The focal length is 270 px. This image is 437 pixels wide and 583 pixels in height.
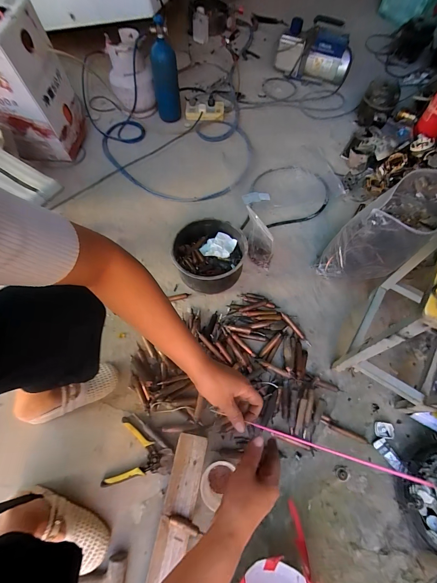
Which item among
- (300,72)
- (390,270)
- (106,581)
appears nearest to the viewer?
(106,581)

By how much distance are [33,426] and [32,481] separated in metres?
0.129

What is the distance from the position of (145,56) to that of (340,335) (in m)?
1.254

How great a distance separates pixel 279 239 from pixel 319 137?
619mm

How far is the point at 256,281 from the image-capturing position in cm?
94.1

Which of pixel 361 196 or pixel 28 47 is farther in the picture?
pixel 361 196

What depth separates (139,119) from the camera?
4.106 ft

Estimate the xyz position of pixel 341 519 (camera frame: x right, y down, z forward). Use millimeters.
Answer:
(295, 544, 649)

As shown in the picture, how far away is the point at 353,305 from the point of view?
89.2 centimetres

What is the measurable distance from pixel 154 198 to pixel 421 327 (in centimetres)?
97.0

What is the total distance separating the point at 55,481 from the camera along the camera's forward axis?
0.659 meters

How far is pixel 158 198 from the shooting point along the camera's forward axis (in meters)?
1.088

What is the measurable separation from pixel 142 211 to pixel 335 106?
3.767ft

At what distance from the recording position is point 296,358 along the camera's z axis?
2.640 feet

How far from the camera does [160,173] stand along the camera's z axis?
1.132m

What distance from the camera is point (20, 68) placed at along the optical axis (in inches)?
31.58

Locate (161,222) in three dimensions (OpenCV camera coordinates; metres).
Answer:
(-0.216, -0.264, 1.033)

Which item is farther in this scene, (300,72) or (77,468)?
(300,72)

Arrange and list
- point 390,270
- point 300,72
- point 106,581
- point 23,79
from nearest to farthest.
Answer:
point 106,581
point 390,270
point 23,79
point 300,72

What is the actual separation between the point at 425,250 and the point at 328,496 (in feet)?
2.120

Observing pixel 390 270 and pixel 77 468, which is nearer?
pixel 77 468

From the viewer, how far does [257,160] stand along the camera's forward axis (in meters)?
1.168

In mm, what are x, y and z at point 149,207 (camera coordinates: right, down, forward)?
(-268, -328, 1063)
